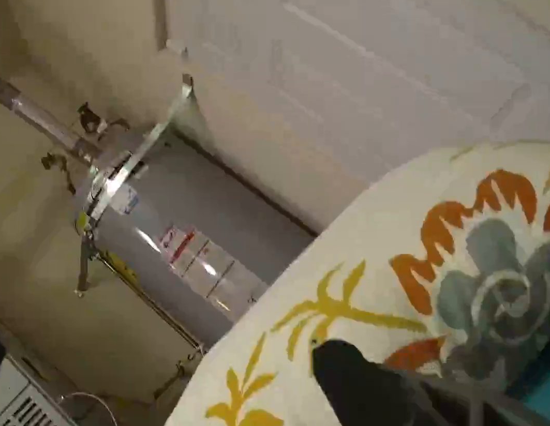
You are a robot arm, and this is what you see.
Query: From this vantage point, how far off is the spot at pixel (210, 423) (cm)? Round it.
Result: About 24 centimeters.
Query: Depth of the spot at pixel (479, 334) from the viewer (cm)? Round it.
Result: About 20 centimeters.
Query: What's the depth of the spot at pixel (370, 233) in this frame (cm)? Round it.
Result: About 26 centimeters.
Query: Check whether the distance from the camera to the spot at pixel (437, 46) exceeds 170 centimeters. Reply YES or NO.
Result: NO.
